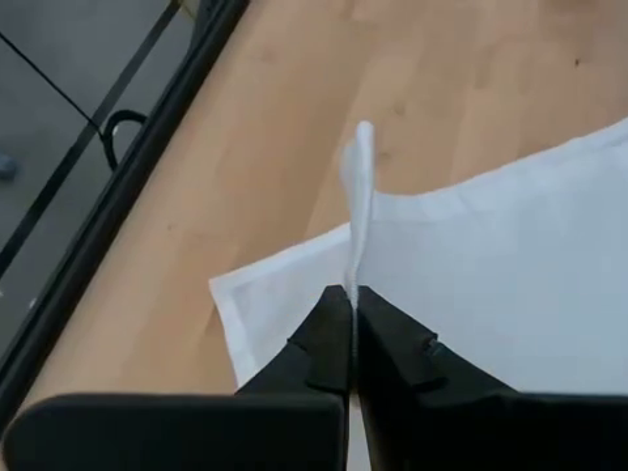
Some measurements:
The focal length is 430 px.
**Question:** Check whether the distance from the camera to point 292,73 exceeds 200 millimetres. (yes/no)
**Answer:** yes

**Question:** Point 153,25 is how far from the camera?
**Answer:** approximately 2019 millimetres

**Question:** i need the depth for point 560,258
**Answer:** approximately 284 millimetres

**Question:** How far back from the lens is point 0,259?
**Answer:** approximately 1547 millimetres

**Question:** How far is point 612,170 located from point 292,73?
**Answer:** approximately 288 millimetres

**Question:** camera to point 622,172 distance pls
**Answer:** approximately 307 millimetres

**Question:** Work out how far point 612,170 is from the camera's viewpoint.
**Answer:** approximately 309 millimetres

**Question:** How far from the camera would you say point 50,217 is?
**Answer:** approximately 1599 millimetres

